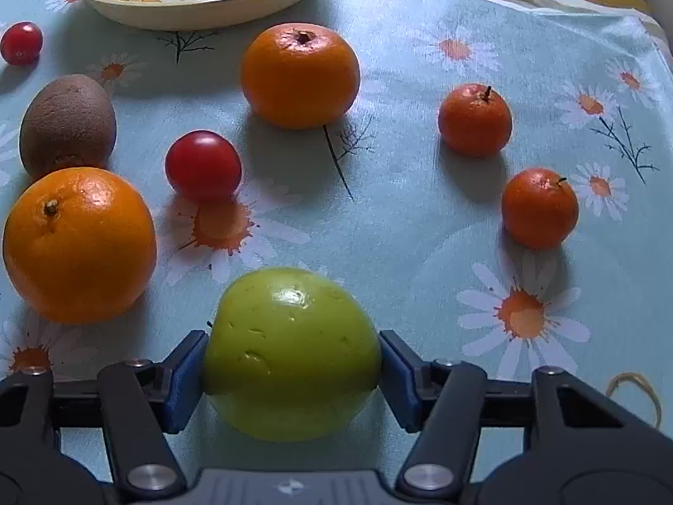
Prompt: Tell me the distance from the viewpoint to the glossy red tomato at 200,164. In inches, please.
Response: Looks like 7.5 inches.

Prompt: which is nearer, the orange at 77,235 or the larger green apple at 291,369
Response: It looks like the larger green apple is nearer.

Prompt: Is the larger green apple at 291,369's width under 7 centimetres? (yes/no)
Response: yes

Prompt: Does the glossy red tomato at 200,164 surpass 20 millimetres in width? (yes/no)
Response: yes

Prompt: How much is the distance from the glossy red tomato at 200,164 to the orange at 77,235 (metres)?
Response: Approximately 0.064 metres.

